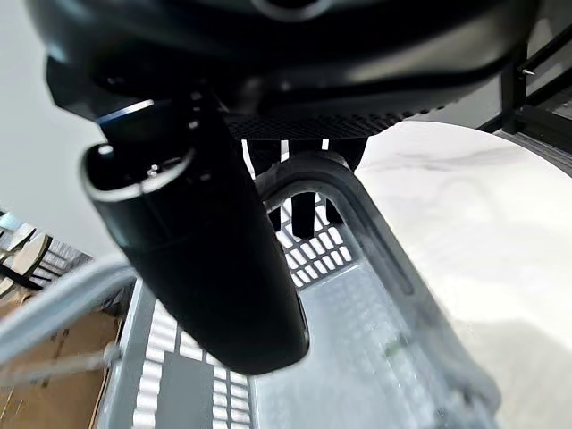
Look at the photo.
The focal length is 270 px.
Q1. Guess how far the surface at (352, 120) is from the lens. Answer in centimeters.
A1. 6.6cm.

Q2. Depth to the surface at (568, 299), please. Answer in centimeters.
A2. 25.9cm.

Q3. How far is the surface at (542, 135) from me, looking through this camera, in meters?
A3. 0.753m.

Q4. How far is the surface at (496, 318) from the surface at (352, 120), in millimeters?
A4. 327mm.

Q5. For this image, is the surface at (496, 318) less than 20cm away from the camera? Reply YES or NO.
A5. NO.

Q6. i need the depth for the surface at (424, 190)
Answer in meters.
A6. 0.436m.

